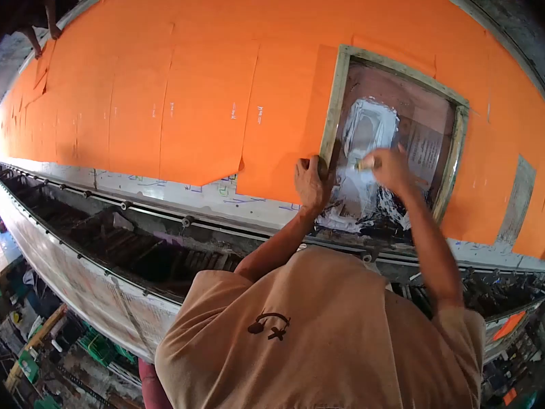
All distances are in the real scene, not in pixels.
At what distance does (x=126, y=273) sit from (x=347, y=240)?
1.03 meters

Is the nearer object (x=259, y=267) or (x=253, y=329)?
(x=253, y=329)

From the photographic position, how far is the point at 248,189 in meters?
0.63

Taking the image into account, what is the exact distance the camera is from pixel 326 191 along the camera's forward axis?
1.729 ft

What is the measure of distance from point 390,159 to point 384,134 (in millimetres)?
164

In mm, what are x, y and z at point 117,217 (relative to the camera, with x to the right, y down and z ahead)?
(-1533, 116, 1659)

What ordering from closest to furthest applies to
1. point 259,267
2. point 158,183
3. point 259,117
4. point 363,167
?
point 259,267 → point 363,167 → point 259,117 → point 158,183

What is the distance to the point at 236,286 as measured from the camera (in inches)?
12.30

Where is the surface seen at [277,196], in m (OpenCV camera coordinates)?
(0.016, -0.025, 0.628)

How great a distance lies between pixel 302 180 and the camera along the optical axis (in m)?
0.53

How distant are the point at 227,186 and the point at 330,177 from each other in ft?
1.00

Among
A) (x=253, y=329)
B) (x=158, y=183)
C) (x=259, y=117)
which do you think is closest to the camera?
(x=253, y=329)

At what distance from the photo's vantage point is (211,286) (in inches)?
12.28

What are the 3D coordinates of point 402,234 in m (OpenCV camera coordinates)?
(0.432, 0.099, 0.596)

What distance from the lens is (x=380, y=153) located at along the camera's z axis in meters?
0.42

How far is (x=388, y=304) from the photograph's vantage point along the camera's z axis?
0.29 m

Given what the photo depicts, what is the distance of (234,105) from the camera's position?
544 millimetres

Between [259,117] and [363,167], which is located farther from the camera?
[259,117]

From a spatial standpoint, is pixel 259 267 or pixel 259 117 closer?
pixel 259 267

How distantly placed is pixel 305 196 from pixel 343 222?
0.589 feet

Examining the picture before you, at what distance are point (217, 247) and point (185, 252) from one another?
0.896 feet

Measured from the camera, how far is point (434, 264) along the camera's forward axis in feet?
0.99

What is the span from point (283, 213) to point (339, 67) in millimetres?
452
